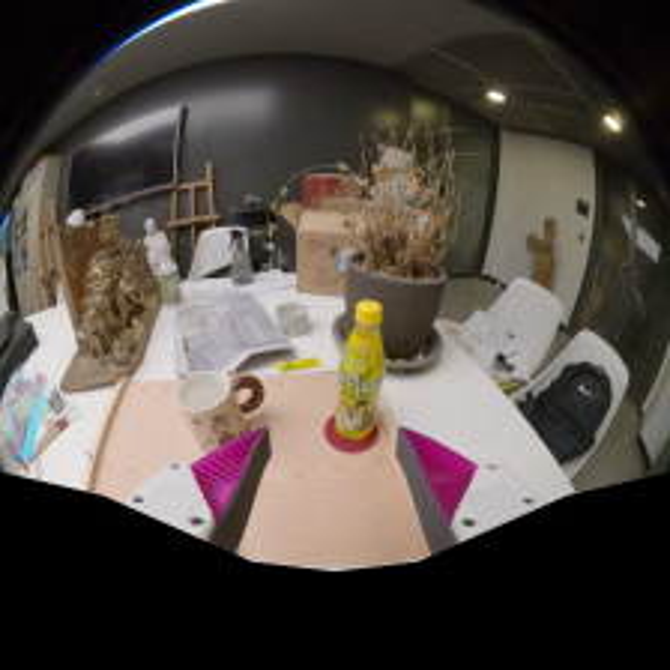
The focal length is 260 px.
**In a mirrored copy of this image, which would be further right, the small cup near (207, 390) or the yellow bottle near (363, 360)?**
The small cup

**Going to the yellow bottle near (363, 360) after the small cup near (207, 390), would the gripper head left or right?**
Right

